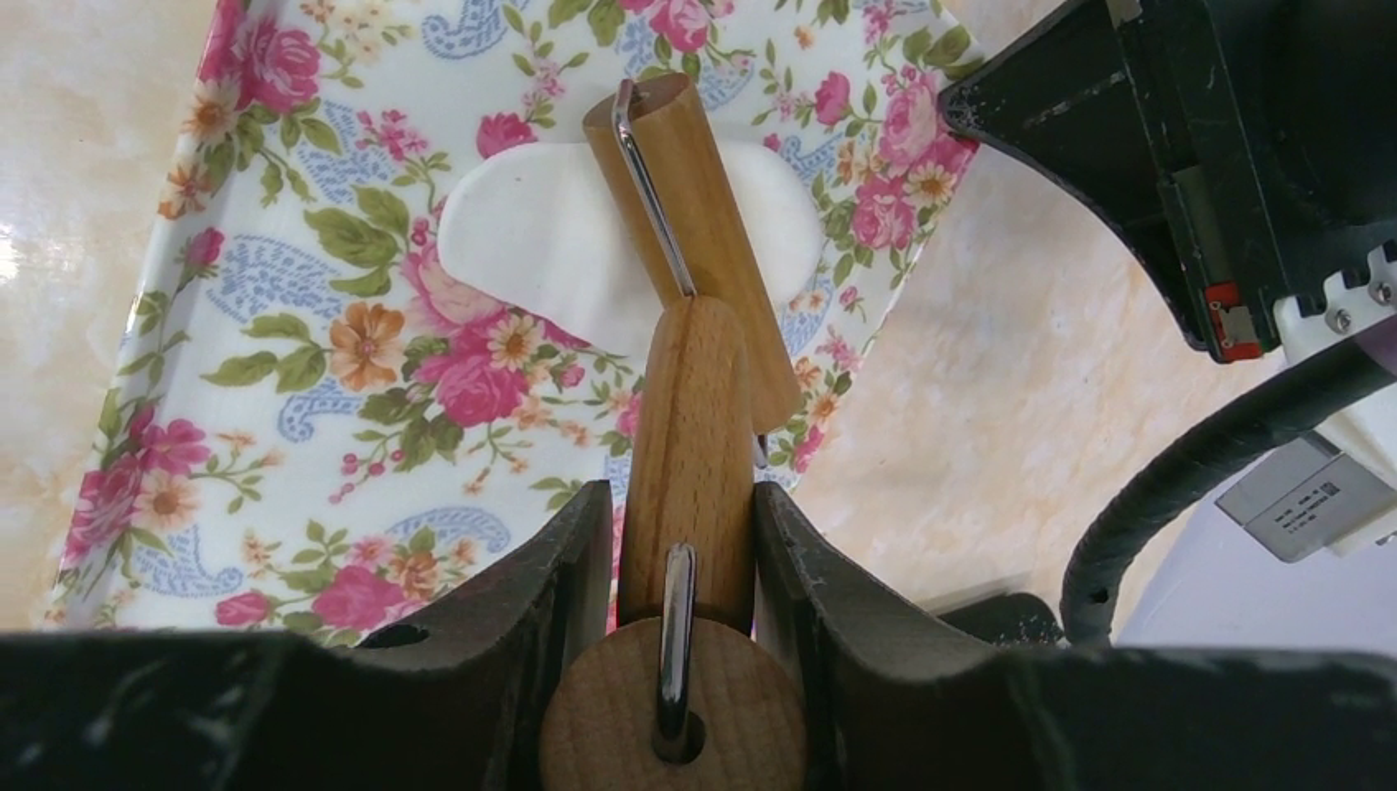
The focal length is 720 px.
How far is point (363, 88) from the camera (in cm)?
16.8
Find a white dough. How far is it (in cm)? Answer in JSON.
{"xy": [531, 238], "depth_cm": 20.0}
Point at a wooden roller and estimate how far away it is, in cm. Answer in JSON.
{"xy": [691, 462], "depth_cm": 13.1}
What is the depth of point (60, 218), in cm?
15.2
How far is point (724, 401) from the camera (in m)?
0.145
